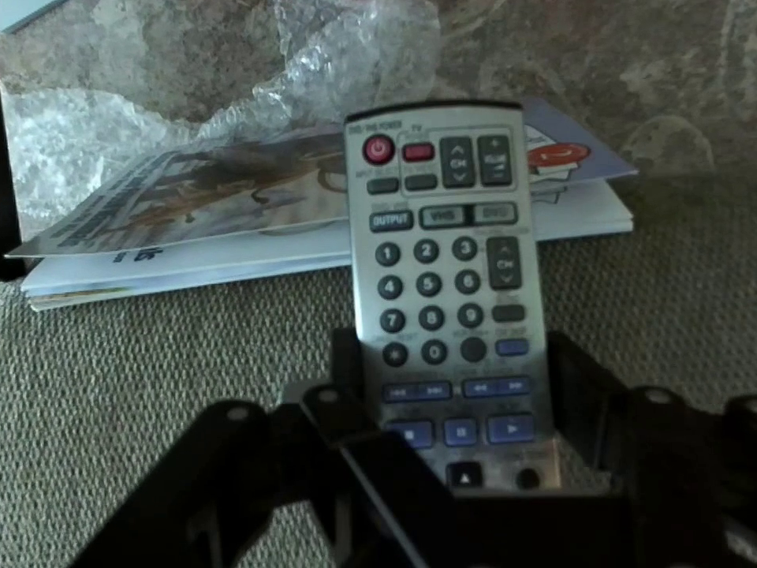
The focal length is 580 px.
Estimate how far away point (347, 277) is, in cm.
21.2
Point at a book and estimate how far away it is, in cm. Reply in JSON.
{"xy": [214, 214], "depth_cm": 24.1}
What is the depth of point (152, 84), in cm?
37.0
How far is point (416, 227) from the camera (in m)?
0.154
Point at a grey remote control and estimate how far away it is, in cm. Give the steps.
Pixel: (442, 241)
Edge pixels: (355, 308), (539, 290)
Apparent size = √((539 - 355)² + (308 - 290)²) = 185 px
Actual size ≈ 4.9 cm
Distance = focal length × actual size / apparent size = 580 × 4.9 / 185 = 15.4 cm
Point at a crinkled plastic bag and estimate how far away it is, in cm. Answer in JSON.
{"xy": [359, 44], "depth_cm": 32.4}
